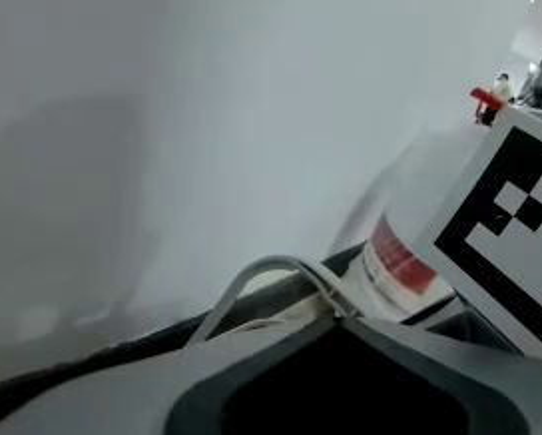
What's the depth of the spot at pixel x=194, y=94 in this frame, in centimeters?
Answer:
22.6 cm.
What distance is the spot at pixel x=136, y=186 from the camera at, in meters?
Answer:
0.247 m.
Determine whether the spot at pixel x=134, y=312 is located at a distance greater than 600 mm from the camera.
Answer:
No.
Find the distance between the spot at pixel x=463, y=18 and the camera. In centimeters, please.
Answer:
39.7 cm.
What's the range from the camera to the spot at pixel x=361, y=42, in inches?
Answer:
11.7 in.
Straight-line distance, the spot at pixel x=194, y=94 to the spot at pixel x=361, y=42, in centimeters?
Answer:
20.6 cm.
